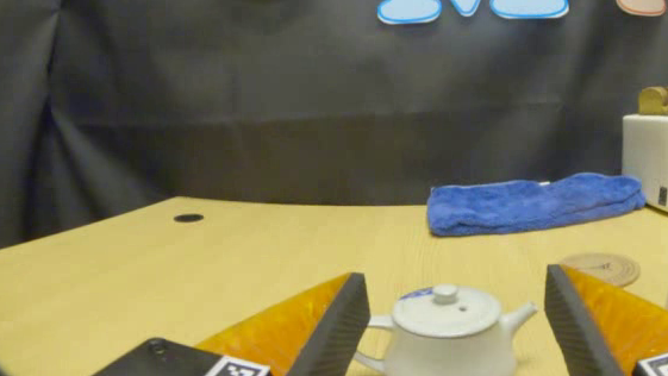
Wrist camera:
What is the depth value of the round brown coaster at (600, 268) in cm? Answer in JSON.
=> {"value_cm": 32.1}
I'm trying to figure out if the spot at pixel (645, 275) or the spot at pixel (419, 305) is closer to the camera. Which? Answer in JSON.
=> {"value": "spot at pixel (419, 305)"}
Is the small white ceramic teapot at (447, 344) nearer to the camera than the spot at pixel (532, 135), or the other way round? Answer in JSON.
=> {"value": "small white ceramic teapot at (447, 344)"}
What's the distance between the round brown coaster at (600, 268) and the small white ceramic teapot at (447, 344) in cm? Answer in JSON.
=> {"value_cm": 25.4}
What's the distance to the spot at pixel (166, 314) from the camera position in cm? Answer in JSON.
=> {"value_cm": 32.6}
